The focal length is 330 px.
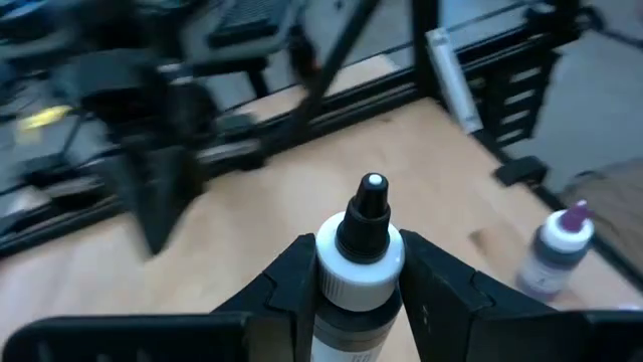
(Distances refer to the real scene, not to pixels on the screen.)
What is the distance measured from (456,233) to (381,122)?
217 mm

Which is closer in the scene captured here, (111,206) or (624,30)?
(111,206)

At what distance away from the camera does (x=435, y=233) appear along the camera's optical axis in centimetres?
35.0

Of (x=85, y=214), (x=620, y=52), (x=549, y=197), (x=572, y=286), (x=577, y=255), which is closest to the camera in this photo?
(x=577, y=255)

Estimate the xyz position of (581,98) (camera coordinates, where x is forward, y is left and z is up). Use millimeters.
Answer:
(1429, -1140, 386)

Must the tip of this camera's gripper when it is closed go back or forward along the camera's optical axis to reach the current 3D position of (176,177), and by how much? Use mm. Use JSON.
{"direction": "forward", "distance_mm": 132}

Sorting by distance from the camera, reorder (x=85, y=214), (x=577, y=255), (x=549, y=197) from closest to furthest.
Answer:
(x=577, y=255), (x=549, y=197), (x=85, y=214)

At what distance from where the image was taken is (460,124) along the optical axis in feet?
1.481

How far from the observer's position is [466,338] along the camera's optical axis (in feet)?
0.205

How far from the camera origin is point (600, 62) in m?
1.551

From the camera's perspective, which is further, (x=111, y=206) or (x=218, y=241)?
(x=111, y=206)

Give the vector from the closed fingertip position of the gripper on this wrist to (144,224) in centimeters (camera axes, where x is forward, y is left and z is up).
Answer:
(10.7, 13.1, -0.7)

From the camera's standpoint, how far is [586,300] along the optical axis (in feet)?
0.900

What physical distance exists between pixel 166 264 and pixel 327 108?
1.056ft

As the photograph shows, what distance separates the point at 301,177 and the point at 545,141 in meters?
1.274

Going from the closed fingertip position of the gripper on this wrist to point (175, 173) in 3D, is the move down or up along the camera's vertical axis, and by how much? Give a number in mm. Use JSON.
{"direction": "up", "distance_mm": 28}

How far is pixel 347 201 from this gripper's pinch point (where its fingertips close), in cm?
29.8

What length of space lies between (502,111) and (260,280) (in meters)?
0.615

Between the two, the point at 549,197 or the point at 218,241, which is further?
the point at 218,241

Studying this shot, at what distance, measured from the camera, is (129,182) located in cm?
22.7

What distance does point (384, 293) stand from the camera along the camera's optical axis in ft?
0.302

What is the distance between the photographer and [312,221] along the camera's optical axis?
0.399m

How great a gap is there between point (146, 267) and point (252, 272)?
15.1 centimetres

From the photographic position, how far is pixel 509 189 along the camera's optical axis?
0.364 m

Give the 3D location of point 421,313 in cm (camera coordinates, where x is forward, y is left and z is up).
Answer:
(8.4, -2.5, -3.3)

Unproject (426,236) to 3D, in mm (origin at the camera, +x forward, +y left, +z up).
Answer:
(350, -110, -55)

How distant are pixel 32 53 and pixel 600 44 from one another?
2.302 m
